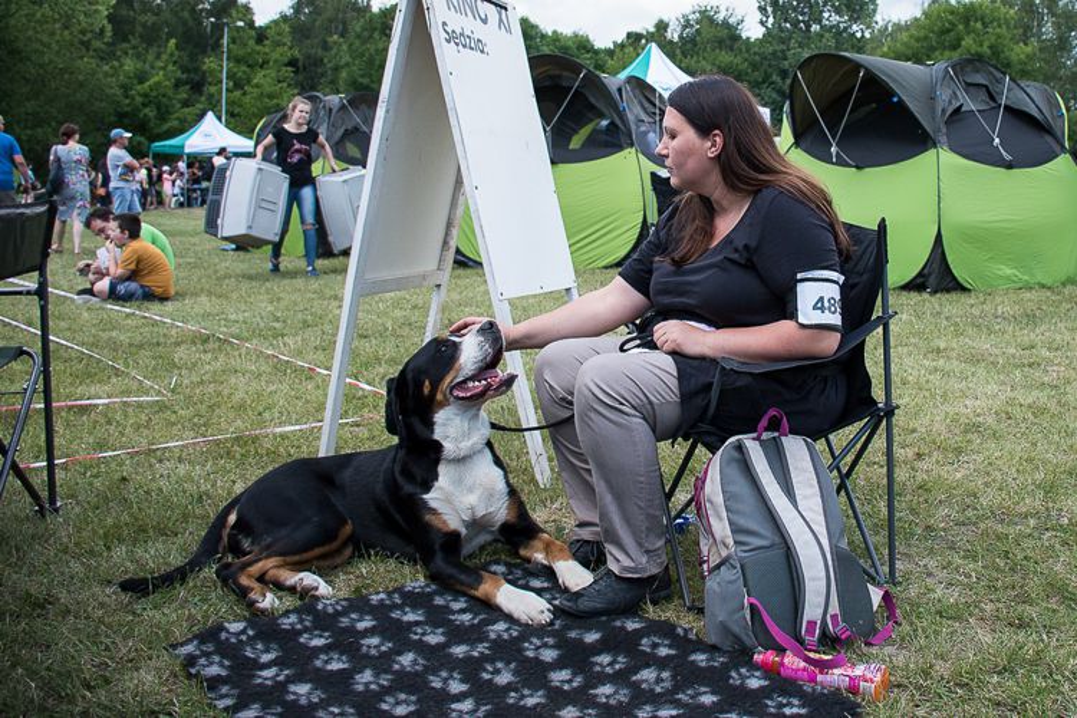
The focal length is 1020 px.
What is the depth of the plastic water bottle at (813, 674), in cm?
235.7
